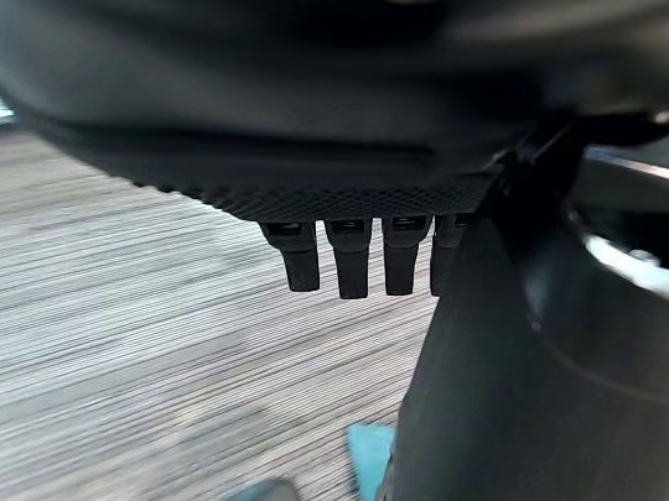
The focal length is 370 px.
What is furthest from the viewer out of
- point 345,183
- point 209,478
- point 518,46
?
point 209,478

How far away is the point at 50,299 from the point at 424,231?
25.86 inches

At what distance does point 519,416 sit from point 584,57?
55mm

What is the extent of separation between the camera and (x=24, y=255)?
0.610 metres

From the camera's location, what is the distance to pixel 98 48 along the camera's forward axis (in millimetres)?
54

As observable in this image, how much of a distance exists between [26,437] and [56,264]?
24.2cm

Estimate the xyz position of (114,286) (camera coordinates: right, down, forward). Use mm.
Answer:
(-330, 54, 605)

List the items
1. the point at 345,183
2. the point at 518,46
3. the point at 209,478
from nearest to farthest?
1. the point at 518,46
2. the point at 345,183
3. the point at 209,478

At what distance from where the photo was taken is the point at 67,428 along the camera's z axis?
554mm

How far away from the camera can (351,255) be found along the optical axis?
14.8 centimetres

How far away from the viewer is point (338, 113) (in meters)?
0.057

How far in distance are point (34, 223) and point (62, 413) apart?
28.8 centimetres

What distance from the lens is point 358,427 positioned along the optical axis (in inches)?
22.33

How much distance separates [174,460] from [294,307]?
266 mm

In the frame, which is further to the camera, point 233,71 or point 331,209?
point 331,209

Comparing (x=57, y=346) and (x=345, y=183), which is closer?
(x=345, y=183)

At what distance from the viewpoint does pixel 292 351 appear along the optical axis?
23.41 inches

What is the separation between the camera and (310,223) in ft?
0.411

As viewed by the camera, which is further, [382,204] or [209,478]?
[209,478]

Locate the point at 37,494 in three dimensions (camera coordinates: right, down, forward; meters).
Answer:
(-0.393, 0.325, 0.532)

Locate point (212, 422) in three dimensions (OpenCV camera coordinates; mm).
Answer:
(-175, 250, 565)

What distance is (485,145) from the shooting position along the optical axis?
6.1 cm
